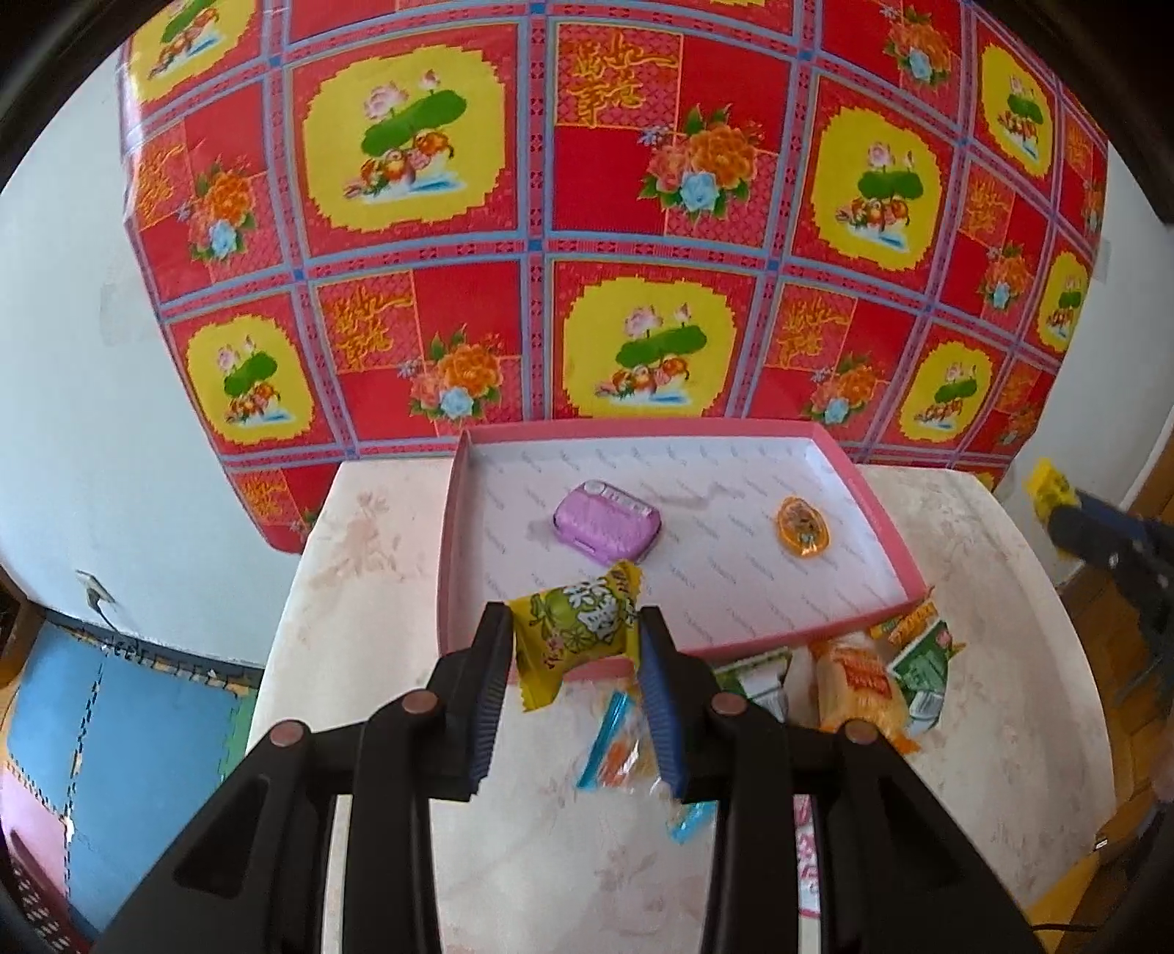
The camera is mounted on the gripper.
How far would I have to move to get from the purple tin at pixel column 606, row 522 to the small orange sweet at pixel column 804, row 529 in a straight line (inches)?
5.0 inches

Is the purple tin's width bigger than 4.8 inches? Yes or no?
no

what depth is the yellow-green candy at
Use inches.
4.4 inches

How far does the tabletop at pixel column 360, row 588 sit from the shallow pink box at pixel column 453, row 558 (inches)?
2.3 inches

